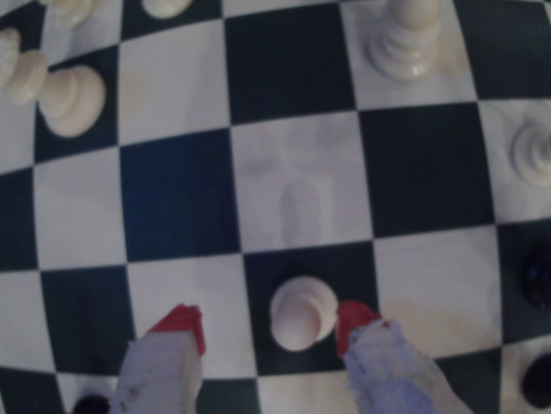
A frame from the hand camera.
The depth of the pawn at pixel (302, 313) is 10.5 cm.
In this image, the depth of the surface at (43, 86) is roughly 11.1 cm.
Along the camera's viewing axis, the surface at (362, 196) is 12.9 cm out.
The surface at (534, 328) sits 12.0 cm from the camera.
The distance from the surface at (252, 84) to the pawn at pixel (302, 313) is 6.8 cm.
